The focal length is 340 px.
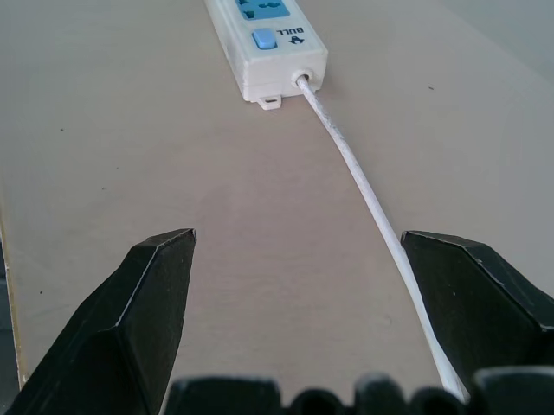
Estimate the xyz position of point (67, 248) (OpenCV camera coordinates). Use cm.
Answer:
(-11.1, 2.2, 18.4)

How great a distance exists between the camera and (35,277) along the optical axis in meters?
0.17

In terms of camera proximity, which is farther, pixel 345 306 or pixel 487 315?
pixel 345 306

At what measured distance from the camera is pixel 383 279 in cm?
19.5

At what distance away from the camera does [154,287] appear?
71mm

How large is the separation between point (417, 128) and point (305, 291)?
16.9cm

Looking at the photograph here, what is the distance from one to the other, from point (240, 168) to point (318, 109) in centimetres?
7.0

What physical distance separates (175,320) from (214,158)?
6.08 inches

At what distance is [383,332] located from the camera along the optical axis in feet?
0.59

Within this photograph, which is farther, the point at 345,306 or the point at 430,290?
the point at 345,306

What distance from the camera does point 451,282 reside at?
3.09 inches

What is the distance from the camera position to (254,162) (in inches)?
8.97

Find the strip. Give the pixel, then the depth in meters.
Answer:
(263, 42), 0.218 meters

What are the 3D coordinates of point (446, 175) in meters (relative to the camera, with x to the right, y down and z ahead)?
(0.126, -0.023, 0.247)

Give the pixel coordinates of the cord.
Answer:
(375, 211)

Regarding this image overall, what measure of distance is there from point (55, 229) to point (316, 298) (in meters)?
0.15

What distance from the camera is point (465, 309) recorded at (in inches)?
2.91

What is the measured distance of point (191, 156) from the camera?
22.4 cm

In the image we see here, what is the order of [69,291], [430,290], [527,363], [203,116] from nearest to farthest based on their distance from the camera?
[527,363] → [430,290] → [69,291] → [203,116]
